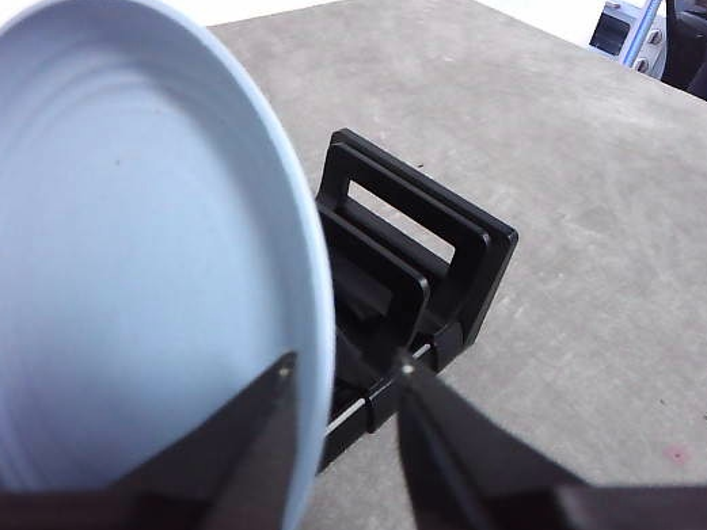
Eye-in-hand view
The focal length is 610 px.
Q1. Depth of the point at (517, 273) from the viewer (cm)? A rough figure will do. Return JSON.
A1. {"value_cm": 40}

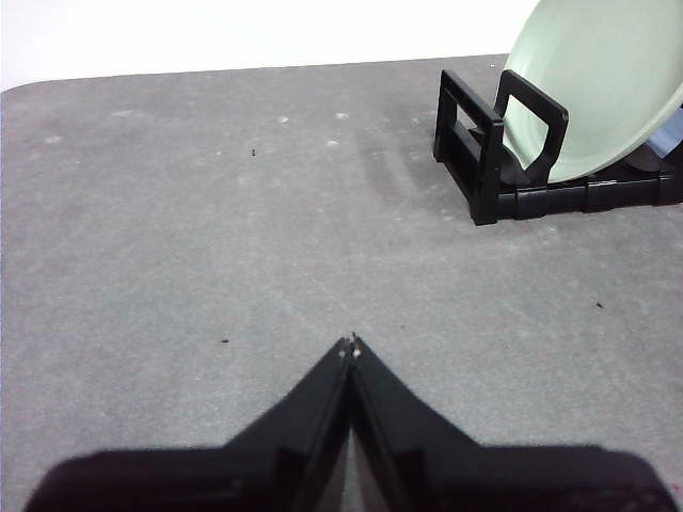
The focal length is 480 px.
Q2. Depth of the point at (487, 53) from the viewer (cm)? A rough figure will do. Return JSON.
A2. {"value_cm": 71}

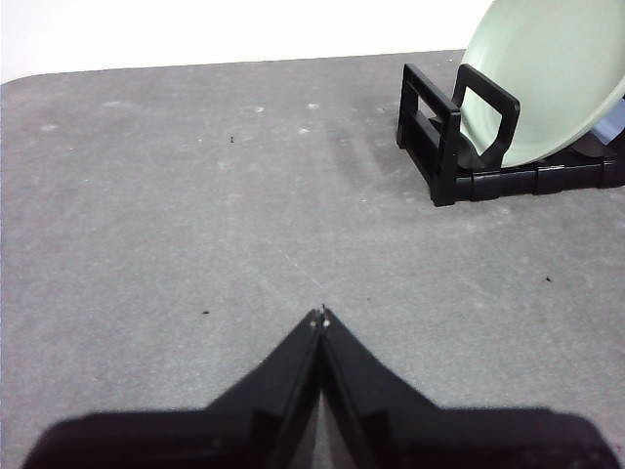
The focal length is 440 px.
Q3. Depth of the point at (104, 299) from the viewer (cm)? A rough figure will do. Return JSON.
A3. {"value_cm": 28}

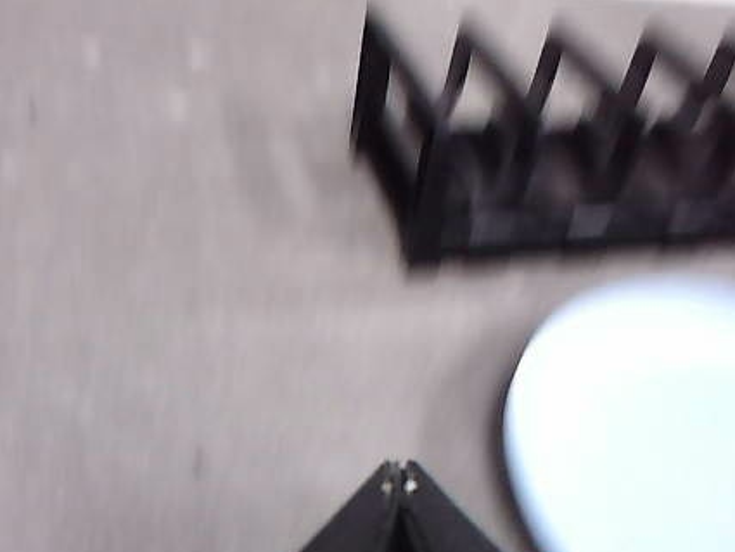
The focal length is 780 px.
Q4. Depth of the point at (386, 346) from the viewer (cm)? A rough figure will do. Return JSON.
A4. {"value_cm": 33}

